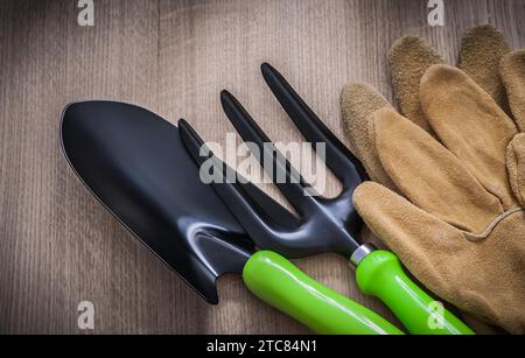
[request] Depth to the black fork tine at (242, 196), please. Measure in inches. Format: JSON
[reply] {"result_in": 18.9}
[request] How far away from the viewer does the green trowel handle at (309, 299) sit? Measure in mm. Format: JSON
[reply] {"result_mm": 448}
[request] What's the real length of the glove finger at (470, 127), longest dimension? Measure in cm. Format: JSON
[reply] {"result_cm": 10.3}
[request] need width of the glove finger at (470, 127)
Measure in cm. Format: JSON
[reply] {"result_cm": 4.3}
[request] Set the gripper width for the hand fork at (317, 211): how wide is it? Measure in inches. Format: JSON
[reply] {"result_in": 3.0}
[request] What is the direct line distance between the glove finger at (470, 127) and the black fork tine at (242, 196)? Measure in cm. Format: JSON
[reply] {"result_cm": 15.3}
